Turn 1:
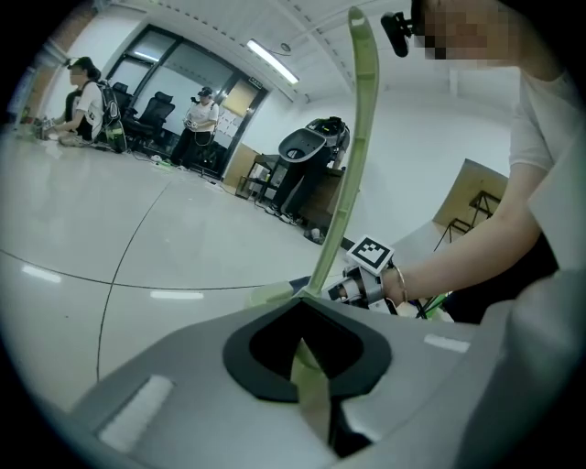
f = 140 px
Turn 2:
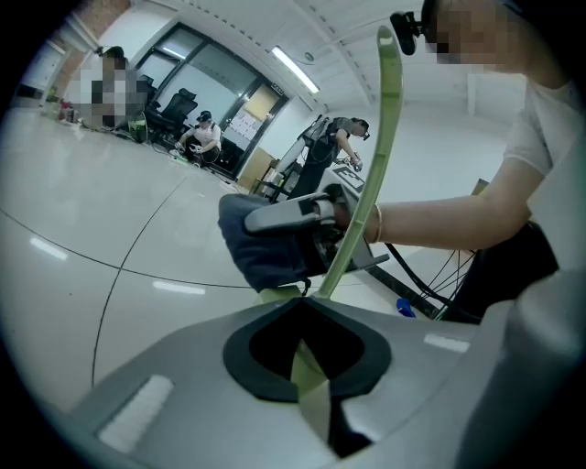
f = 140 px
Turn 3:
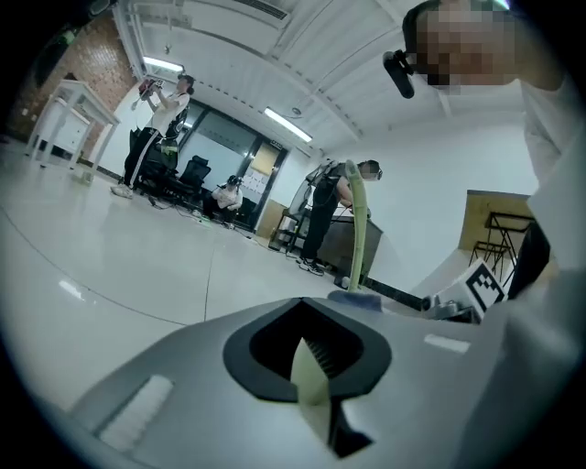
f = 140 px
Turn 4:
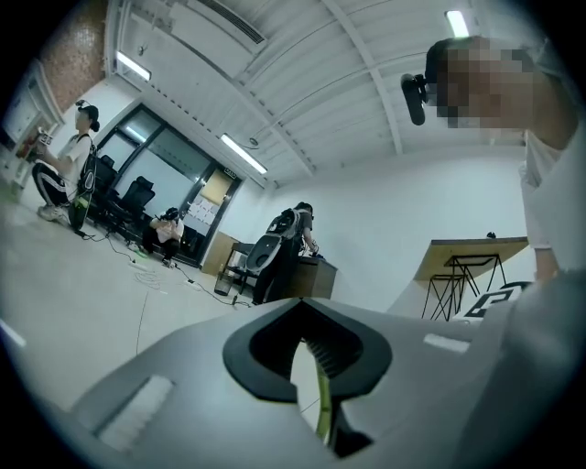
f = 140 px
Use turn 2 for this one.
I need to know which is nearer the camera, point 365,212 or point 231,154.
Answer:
point 365,212
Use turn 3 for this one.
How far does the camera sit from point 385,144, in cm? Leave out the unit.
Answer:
198.1
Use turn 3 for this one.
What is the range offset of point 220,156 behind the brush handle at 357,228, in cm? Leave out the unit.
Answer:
270.4
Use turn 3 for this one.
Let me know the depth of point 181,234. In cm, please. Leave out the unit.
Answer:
75.8
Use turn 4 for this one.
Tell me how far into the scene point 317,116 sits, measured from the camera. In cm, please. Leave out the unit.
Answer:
192.1
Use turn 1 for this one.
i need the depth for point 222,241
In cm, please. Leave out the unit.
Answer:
39.6
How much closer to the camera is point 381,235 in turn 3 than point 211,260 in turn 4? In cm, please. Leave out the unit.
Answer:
101.4
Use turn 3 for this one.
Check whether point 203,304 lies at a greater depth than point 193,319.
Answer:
Yes.
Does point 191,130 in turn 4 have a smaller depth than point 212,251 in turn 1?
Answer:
No.
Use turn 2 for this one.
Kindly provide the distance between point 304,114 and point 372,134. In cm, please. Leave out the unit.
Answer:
204.4
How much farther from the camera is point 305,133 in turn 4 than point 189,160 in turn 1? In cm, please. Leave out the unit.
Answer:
46.1
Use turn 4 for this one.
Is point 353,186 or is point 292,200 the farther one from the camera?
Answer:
point 292,200
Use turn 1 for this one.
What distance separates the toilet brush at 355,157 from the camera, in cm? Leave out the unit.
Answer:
10.9
